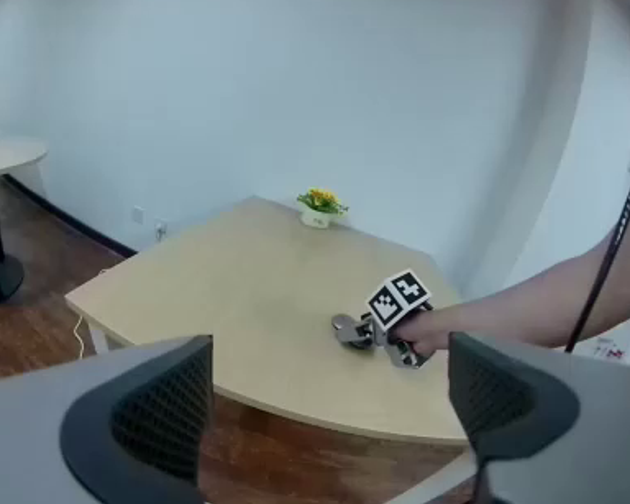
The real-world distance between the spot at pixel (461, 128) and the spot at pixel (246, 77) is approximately 1145 mm.
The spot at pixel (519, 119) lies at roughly 902 mm from the camera.
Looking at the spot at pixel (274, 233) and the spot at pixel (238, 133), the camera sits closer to the spot at pixel (274, 233).
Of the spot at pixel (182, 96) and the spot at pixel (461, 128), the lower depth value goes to the spot at pixel (461, 128).
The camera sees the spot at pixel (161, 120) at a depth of 1280 mm.
